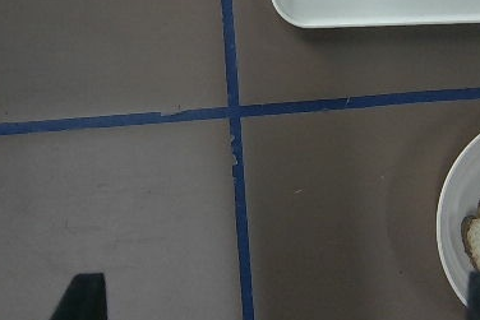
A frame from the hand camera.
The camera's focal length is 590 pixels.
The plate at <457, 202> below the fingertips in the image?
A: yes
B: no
B: no
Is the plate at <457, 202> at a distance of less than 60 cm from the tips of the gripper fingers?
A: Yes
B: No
A: Yes
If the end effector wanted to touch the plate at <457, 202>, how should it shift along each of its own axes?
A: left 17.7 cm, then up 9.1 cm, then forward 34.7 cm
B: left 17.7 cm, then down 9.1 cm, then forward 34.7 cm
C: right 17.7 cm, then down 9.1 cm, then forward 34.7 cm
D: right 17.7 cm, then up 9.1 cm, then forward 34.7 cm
C: right 17.7 cm, then down 9.1 cm, then forward 34.7 cm
